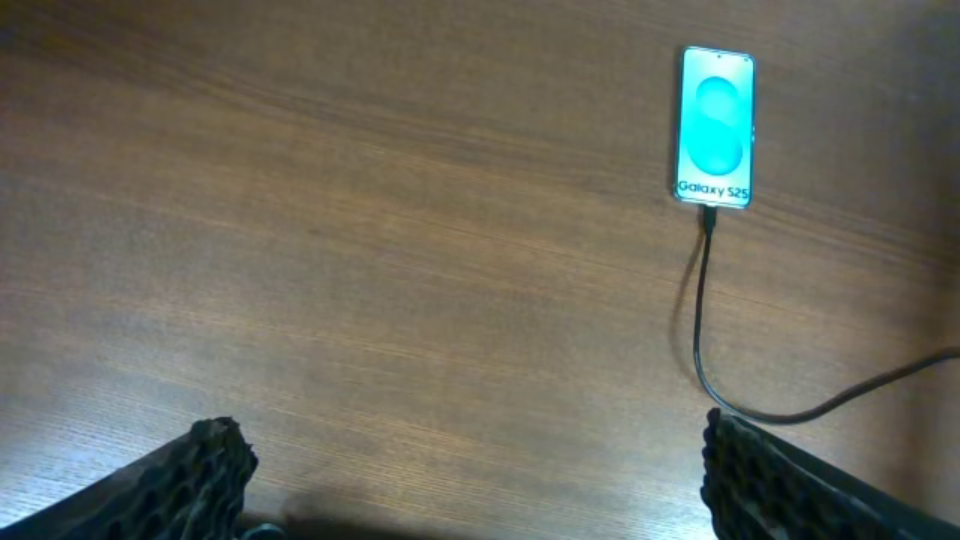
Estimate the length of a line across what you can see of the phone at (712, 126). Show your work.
Actual size ≈ 7.0 cm
Opposite edges: (678, 125), (753, 129)
Size in the image = √((753 − 678)² + (129 − 125)²) = 75 px
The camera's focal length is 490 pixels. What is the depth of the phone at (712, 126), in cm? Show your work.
Depth = focal length × actual size / size in the image = 490 × 7.0 / 75 = 45.7 cm
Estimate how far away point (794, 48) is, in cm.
46.5
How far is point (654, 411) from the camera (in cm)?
40.5
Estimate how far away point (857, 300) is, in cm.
43.6
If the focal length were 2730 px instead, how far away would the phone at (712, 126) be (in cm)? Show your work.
Depth = focal length × actual size / size in the image = 2730 × 7.0 / 75 = 254.8 cm
